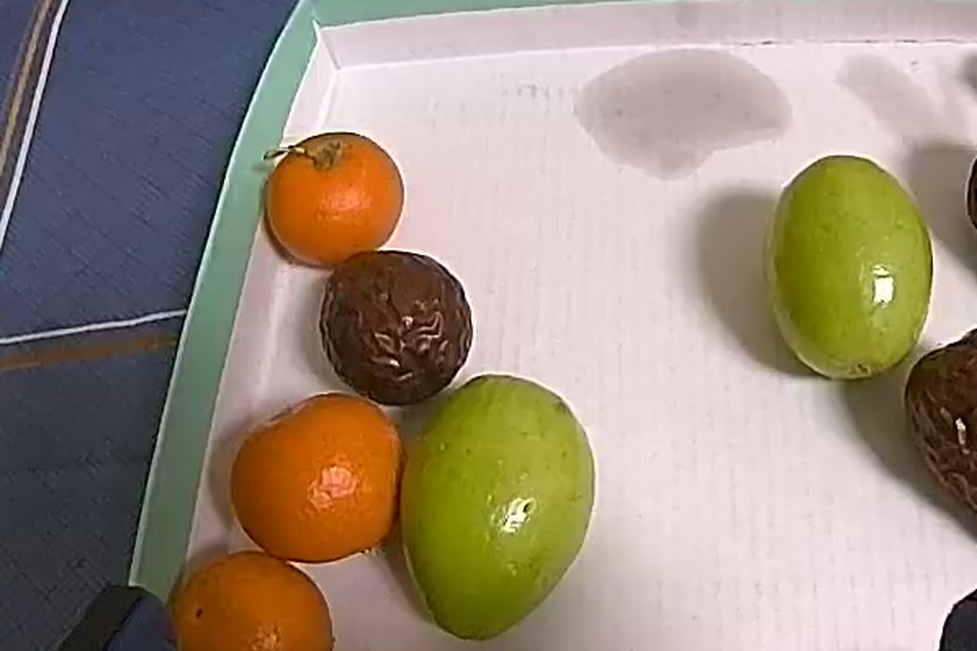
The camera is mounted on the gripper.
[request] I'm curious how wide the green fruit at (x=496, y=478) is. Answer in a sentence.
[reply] Measured across, the green fruit at (x=496, y=478) comes to 0.037m.
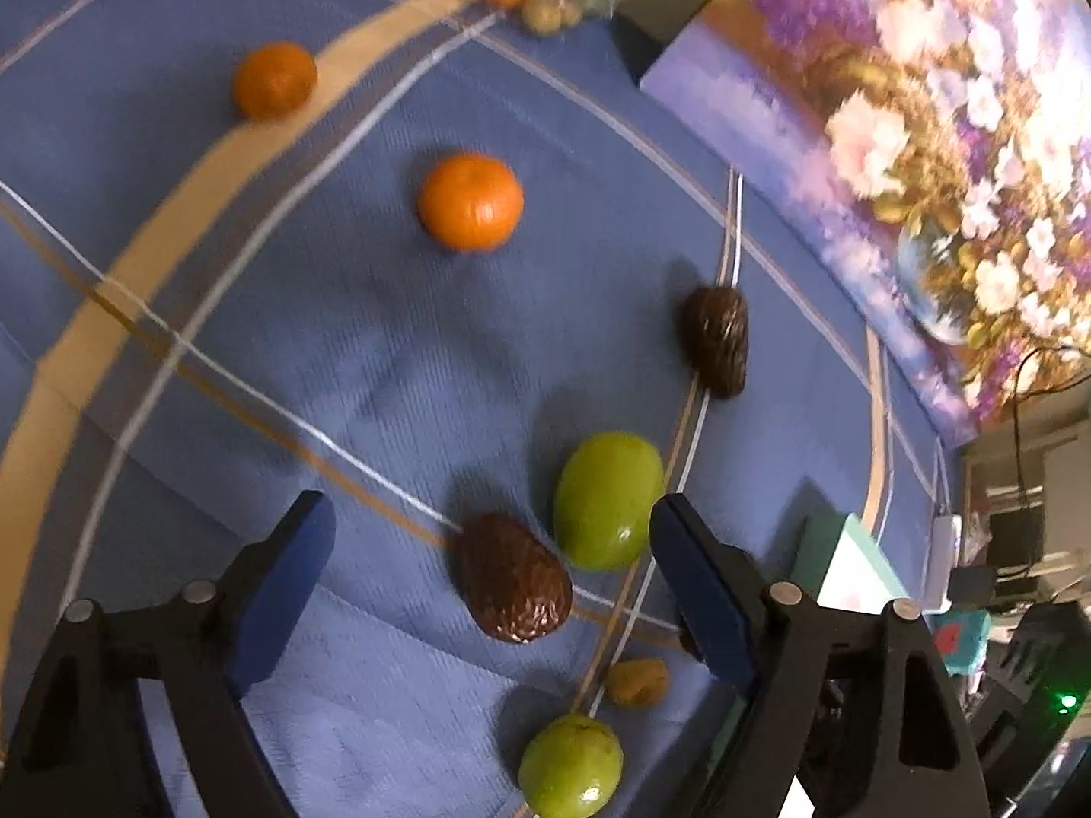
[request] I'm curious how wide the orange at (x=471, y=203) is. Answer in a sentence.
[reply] Measured across, the orange at (x=471, y=203) comes to 0.038m.
